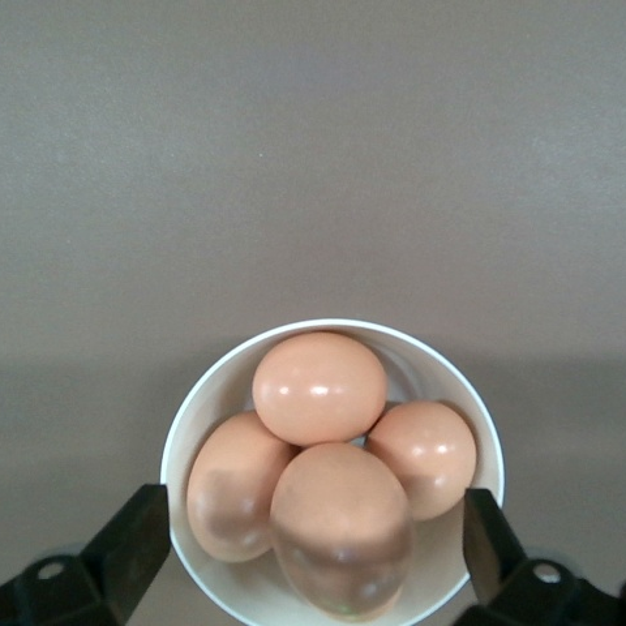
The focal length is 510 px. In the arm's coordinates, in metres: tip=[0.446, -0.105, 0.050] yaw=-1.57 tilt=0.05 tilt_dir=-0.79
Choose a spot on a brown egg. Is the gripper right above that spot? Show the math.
Brown egg: at (341, 521)
Going straight down, the gripper lands at: (320, 498)
Gap right in the image ≈ 0.006 m
Gap up in the image ≈ 0.001 m
Image right, in the arm's axes = (cos(yaw), sin(yaw)) = (cos(-1.57), sin(-1.57)) = (0.001, -1.000)
Image up, in the arm's axes = (-sin(yaw), cos(yaw)) = (1.000, 0.001)
Move = gap right × image right + gap up × image up = 0.006 × (0.001, -1.000) + 0.001 × (1.000, 0.001) = (0.001, -0.006) m
Target = tip + move = (0.446, -0.105) + (0.001, -0.006) = (0.447, -0.111) m
Length of the move = √(0.001² + (-0.006)²) = 0.006 m
Lined up (within 0.02 m)? 0.006 < 0.02, so yes
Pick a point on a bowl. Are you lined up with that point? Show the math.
Bowl: at (251, 590)
Going straight down, the gripper lands at: (320, 498)
Gap right in the image ≈ -0.027 m
Gap up in the image ≈ -0.042 m
Image right, in the arm's axes = (cos(yaw), sin(yaw)) = (cos(-1.57), sin(-1.57)) = (0.001, -1.000)
Image up, in the arm's axes = (-sin(yaw), cos(yaw)) = (1.000, 0.001)
Move = gap right × image right + gap up × image up = -0.027 × (0.001, -1.000) + (-0.042) × (1.000, 0.001) = (-0.042, 0.027) m
Target = tip + move = (0.446, -0.105) + (-0.042, 0.027) = (0.404, -0.078) m
Length of the move = √((-0.042)² + 0.027²) = 0.050 m
Lined up (within 0.02 m)? 0.050 ≥ 0.02, so no
